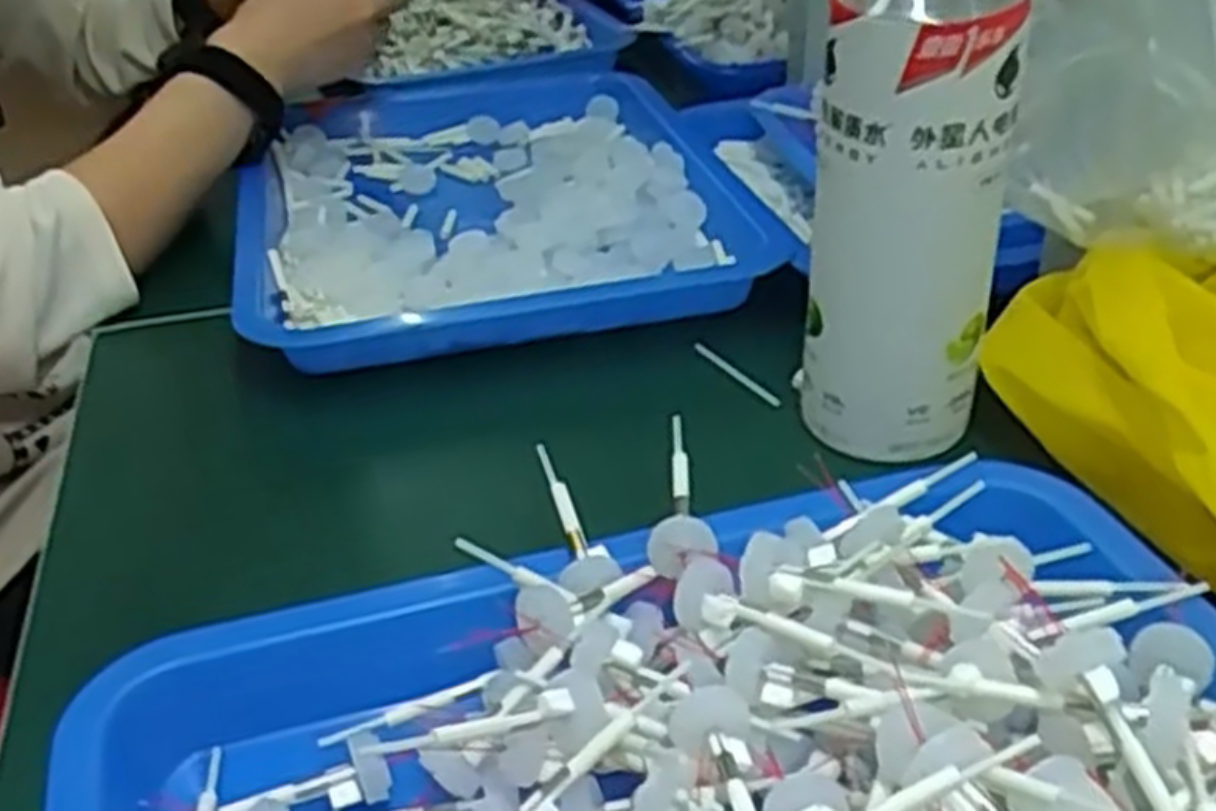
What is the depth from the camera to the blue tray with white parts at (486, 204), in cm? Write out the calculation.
Opposite edges: (232, 321), (783, 235)
True size across the view ~ 32.1 cm
Size in the image = sqrt((783 - 232)**2 + (321 - 235)**2) = 558 px
Focal length ~ 1220 px
Distance from the camera = focal length * true size / size in the image = 1220 * 32.1 / 558 = 70.2 cm
